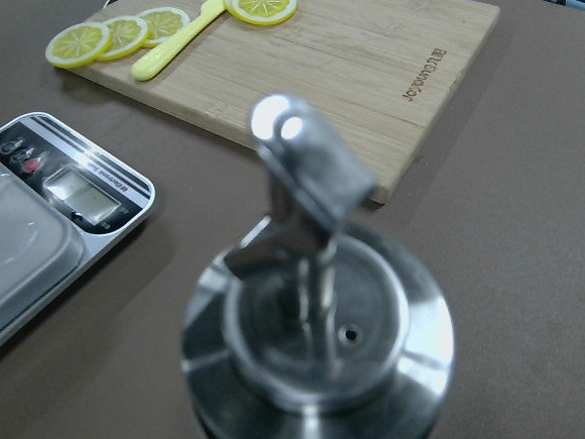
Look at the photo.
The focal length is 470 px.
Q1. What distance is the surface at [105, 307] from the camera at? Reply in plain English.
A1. About 273mm from the camera.

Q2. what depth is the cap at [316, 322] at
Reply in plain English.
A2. 159mm, roughly.

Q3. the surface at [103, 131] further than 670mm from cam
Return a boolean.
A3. false

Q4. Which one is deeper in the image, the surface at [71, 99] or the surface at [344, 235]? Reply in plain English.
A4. The surface at [71, 99] is the farther one.

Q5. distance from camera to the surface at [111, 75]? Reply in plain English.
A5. Estimated at 376mm.

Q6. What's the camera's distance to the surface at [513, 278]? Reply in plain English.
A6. Close to 273mm.

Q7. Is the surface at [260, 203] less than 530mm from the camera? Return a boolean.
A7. true

